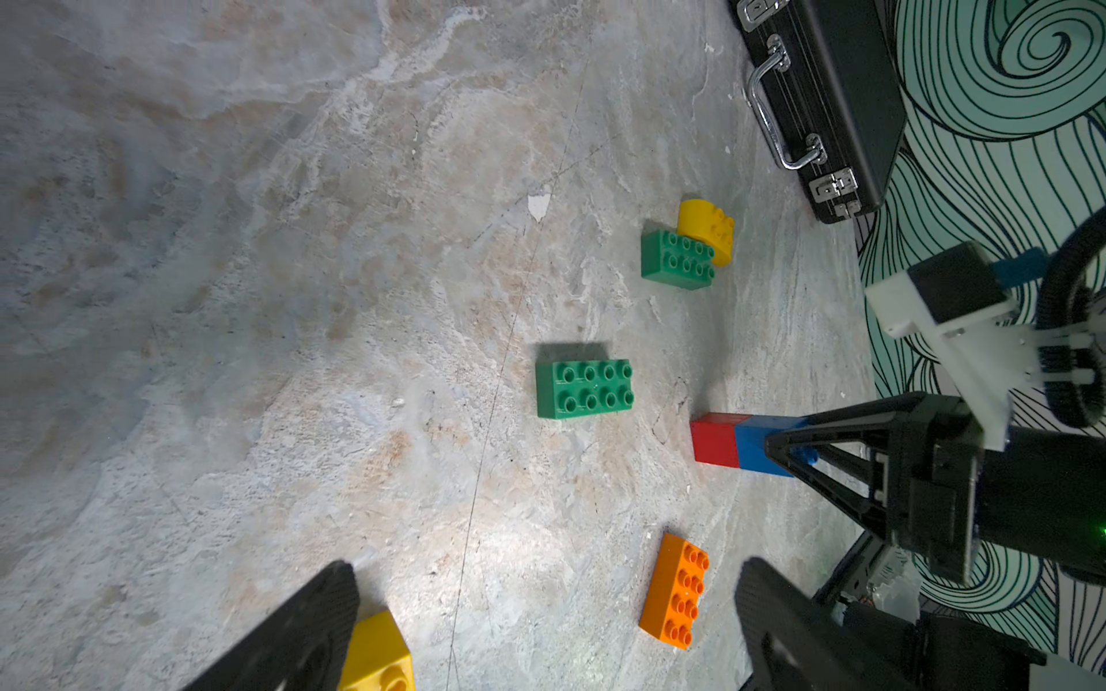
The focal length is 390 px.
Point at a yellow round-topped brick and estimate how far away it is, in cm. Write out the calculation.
Location: (704, 224)
Edge pixels: (680, 204), (732, 249)
Span in pixels = √((732 − 680)² + (249 − 204)²) = 69 px
Real span ≈ 5.8 cm
Depth = focal length × real span ÷ span in pixels = 390 × 5.8 ÷ 69 = 32.8 cm
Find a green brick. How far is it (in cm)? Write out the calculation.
Location: (581, 387)
Edge pixels: (583, 361), (585, 415)
Span in pixels = √((585 − 583)² + (415 − 361)²) = 54 px
Real span ≈ 3.1 cm
Depth = focal length × real span ÷ span in pixels = 390 × 3.1 ÷ 54 = 22.4 cm
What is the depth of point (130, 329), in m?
0.14
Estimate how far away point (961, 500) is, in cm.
17.8
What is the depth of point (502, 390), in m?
0.23
